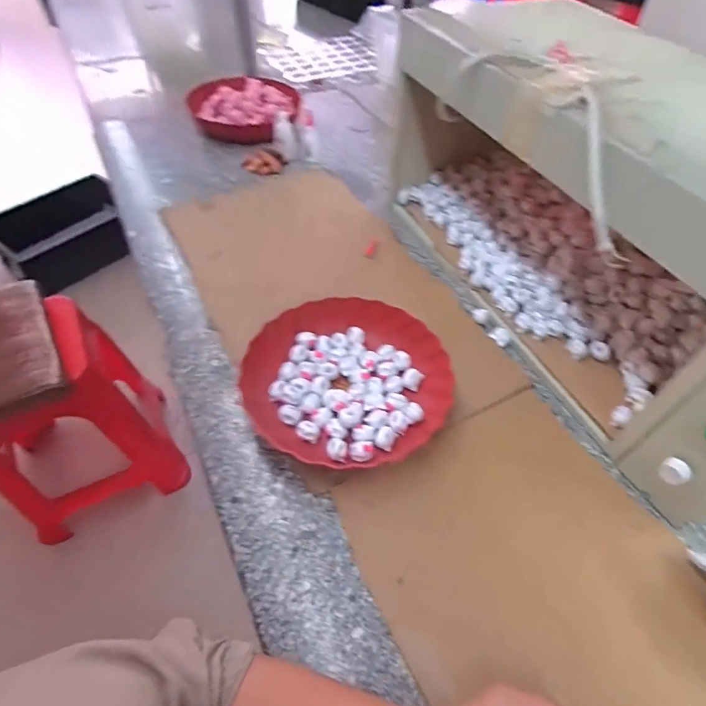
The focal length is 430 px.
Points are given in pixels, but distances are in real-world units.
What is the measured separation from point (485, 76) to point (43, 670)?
67.3 centimetres

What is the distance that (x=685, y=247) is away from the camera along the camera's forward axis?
352mm

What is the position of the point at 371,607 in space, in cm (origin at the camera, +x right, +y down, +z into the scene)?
(1.8, 24.3, 38.8)

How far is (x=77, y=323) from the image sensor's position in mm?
999

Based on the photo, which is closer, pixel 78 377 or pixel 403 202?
pixel 403 202

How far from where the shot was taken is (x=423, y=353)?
57.1cm

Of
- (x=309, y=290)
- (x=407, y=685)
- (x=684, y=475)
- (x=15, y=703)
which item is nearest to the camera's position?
(x=15, y=703)

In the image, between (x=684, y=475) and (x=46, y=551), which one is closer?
(x=684, y=475)

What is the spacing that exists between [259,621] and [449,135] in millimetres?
780

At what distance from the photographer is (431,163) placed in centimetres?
80.5

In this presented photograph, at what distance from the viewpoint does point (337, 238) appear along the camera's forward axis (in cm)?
75.5

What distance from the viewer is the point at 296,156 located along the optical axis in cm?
97.2

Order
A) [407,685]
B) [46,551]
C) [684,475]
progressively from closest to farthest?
[407,685], [684,475], [46,551]

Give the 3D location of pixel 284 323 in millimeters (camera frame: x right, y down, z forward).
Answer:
(-87, -35, 571)

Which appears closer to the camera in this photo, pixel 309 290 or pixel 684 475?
pixel 684 475

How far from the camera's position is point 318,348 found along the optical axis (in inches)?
22.60

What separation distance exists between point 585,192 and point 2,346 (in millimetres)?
1272

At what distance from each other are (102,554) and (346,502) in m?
1.152

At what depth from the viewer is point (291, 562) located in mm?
414

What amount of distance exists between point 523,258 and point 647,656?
20.48 inches

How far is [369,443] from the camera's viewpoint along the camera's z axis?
472 millimetres

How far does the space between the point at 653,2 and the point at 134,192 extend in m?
1.940

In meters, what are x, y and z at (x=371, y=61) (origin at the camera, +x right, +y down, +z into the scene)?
(0.058, -0.848, 1.357)
